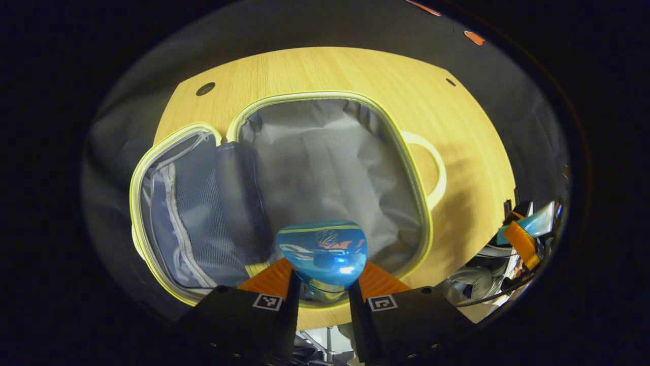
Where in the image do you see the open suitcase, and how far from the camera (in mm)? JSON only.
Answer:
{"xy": [325, 152], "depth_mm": 252}

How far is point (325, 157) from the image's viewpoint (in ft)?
0.82

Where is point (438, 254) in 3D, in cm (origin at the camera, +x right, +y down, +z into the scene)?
(24.0, 16.4, 24.8)

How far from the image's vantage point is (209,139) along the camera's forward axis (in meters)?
0.18

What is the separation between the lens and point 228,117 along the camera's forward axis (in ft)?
0.81

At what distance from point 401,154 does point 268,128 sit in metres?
0.21

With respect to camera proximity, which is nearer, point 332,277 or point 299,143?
point 332,277

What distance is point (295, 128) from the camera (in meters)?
0.25

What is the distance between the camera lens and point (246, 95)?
0.851ft

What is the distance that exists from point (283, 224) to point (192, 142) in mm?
206

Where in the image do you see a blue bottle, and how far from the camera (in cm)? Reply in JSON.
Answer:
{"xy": [322, 249], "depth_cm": 8.4}

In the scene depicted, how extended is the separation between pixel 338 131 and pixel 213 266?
0.31m

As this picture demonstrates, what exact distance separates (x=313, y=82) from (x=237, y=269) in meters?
0.41

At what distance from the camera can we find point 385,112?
0.657ft

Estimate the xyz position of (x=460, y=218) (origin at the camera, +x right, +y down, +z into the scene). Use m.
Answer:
(0.318, 0.085, 0.271)

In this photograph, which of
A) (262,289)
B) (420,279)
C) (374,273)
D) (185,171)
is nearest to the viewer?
(262,289)

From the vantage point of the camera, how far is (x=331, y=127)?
25.7 centimetres

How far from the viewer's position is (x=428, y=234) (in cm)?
16.9

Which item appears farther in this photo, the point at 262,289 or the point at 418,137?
the point at 418,137
